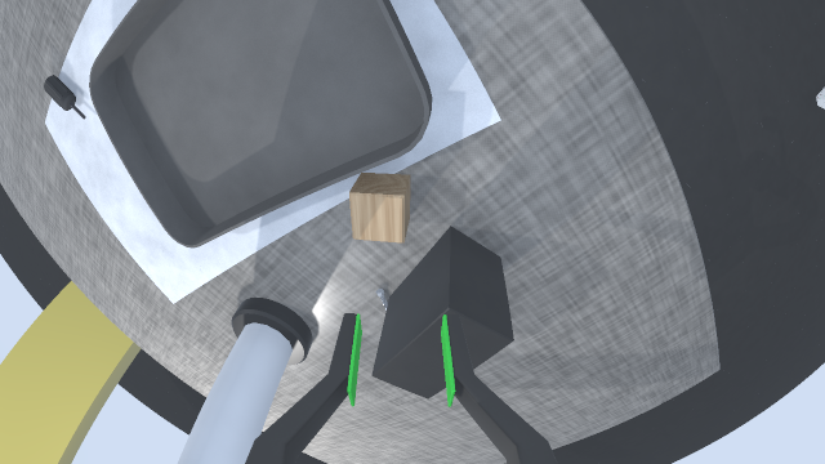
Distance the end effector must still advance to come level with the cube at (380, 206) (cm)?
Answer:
About 9.1 cm, forward only.
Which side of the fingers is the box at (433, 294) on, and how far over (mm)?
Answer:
Best guess: 18 mm to the right.
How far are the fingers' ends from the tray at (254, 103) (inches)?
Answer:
My estimate: 7.0 in.
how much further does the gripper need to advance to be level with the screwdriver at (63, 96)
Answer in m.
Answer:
Approximately 0.151 m.
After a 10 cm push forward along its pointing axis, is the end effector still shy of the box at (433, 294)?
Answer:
no
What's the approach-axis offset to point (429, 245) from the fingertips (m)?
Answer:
Roughly 0.121 m.
